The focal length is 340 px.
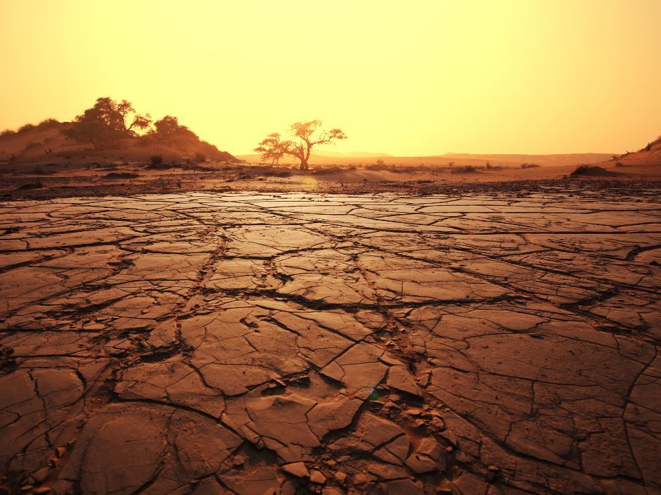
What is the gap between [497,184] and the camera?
9.80 meters

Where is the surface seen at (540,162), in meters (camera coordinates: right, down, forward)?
(26.20, -10.66, 42.56)

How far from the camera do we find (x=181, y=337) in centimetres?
172

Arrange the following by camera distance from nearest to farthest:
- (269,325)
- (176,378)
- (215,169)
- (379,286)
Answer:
(176,378) → (269,325) → (379,286) → (215,169)

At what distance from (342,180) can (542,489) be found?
12146mm

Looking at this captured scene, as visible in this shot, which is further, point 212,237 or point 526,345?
point 212,237

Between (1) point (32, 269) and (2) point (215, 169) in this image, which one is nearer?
(1) point (32, 269)

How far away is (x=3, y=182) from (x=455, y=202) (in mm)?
10543

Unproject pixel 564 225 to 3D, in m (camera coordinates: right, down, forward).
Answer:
(2.79, -0.26, 4.08)

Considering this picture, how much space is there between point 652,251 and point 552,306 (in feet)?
5.99

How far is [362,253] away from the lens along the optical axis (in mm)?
3117

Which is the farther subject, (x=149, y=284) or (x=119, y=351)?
(x=149, y=284)

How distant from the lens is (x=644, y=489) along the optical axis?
3.16 ft

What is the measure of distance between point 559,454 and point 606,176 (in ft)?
43.8

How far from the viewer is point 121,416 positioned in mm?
1232

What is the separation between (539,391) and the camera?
4.44ft

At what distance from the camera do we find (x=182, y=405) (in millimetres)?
1289

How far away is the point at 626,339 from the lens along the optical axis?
1.68 m

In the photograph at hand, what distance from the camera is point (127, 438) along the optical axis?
115 cm

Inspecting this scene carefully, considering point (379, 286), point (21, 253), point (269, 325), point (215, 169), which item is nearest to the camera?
point (269, 325)

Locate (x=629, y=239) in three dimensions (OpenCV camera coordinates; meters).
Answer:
(2.99, -0.08, 3.41)

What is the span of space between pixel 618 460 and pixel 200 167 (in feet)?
51.8

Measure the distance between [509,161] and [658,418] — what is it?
53.9 metres
